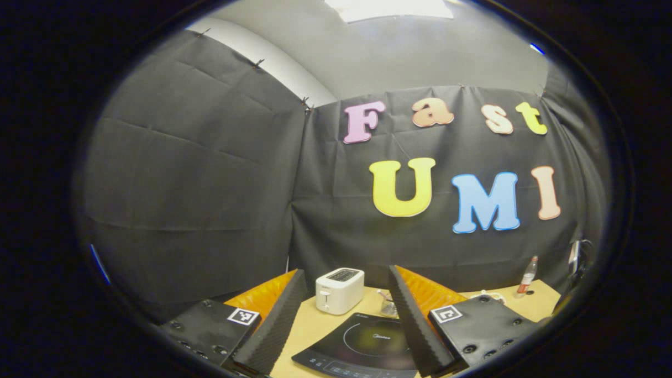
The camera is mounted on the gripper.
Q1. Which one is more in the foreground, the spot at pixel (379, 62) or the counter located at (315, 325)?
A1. the counter located at (315, 325)

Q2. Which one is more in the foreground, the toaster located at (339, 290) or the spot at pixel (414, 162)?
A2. the toaster located at (339, 290)

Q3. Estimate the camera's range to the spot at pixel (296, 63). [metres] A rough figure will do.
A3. 2.13 metres

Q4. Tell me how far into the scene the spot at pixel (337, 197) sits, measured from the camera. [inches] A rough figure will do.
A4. 41 inches

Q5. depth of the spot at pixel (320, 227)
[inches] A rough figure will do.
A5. 41 inches

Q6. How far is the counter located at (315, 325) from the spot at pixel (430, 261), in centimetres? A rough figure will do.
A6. 62 centimetres

